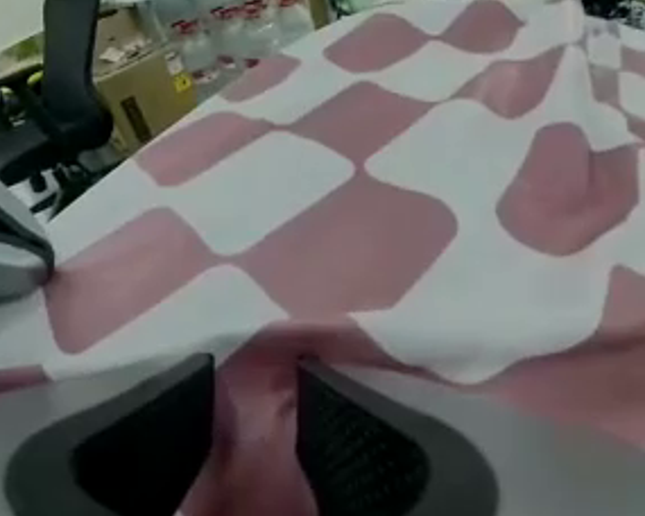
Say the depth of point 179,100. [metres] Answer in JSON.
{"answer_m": 1.55}
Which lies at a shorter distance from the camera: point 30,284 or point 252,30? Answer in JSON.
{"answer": "point 30,284"}
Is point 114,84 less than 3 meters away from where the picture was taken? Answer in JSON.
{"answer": true}
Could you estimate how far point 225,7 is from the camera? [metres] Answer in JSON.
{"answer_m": 1.69}
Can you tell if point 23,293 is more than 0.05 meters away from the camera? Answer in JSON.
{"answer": true}
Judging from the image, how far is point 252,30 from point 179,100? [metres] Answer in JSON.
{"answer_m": 0.61}
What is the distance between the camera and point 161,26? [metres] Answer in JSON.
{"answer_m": 1.56}
